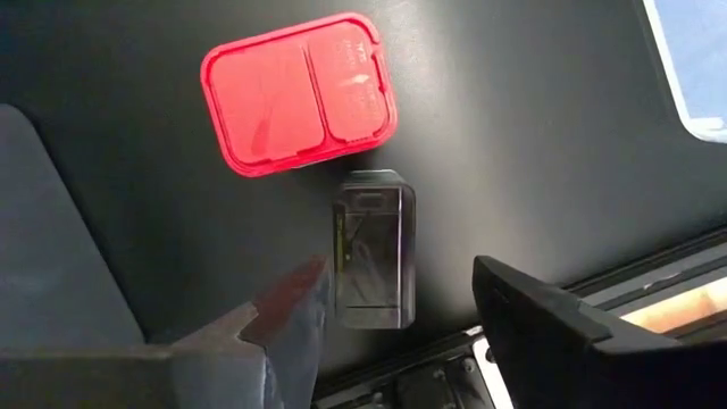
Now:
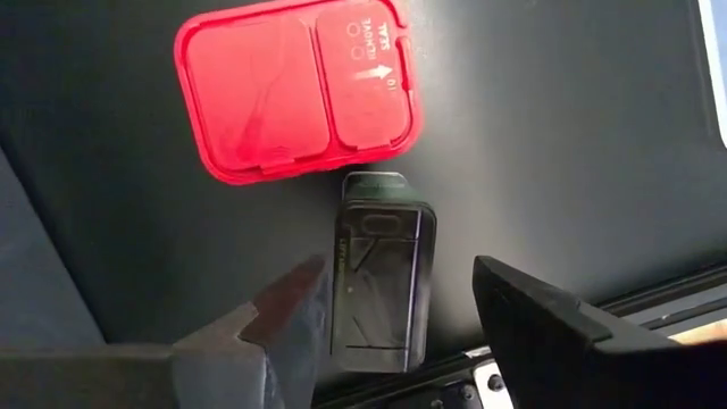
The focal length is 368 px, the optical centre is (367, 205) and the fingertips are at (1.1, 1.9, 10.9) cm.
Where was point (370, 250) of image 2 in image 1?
[362, 223]
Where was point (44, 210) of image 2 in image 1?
[89, 216]
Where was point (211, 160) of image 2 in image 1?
[231, 156]
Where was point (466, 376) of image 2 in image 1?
[465, 351]
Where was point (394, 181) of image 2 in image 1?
[386, 173]
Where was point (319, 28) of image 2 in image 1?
[311, 49]
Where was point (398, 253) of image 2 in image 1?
[385, 224]
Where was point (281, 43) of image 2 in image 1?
[282, 63]
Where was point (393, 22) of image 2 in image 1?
[368, 39]
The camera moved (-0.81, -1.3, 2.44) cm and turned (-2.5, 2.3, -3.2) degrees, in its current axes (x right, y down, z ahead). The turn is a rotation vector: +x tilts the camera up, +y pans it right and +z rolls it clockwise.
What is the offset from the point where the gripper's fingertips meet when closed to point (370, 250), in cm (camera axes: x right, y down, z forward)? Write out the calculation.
In image 1: (362, 223)
Lens distortion: small
Corrected for the turn = (362, 223) rotated by (2.5, -2.3, 3.2) degrees = (347, 206)
Parallax in y = 206 - 250 = -44 px
Pixels from centre = 206 - 205 = 1 px
Depth = (focal length * move down - pixels from centre * move ahead) / parallax = (368 * (-1.3) - 1 * 2.44) / (-44) = (-478.4 - 2.44) / (-44) = -480.84 / (-44) = 10.9 cm
Right of the camera = (x - centre x) * depth / focal length = (370 - 367) * 10.9 / 368 = 0.1 cm
Down from the camera = (y - centre y) * depth / focal length = (250 - 205) * 10.9 / 368 = 1.3 cm
Offset = (right, down, depth) - fingertips = (0.1, 1.3, 10.9) - (1.1, 1.9, 10.9) = (-1.0, -0.6, 0.0) cm
Between the fingers? yes
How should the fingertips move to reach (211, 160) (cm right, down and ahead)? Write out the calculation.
In image 1: (231, 156)
Lens distortion: small
Corrected for the turn = (231, 156) rotated by (2.5, -2.3, 3.2) degrees = (216, 131)
Parallax in y = 131 - 160 = -29 px
Pixels from centre = 131 - 205 = -74 px
Depth = (focal length * move down - pixels from centre * move ahead) / parallax = (368 * (-1.3) - (-74) * 2.44) / (-29) = (-478.4 - (-180.56)) / (-29) = -297.84 / (-29) = 10.3 cm
Right of the camera = (x - centre x) * depth / focal length = (211 - 367) * 10.3 / 368 = -4.4 cm
Down from the camera = (y - centre y) * depth / focal length = (160 - 205) * 10.3 / 368 = -1.3 cm
Offset = (right, down, depth) - fingertips = (-4.4, -1.3, 10.3) - (1.1, 1.9, 10.9) = (-5.5, -3.2, -0.6) cm
Between the fingers? no
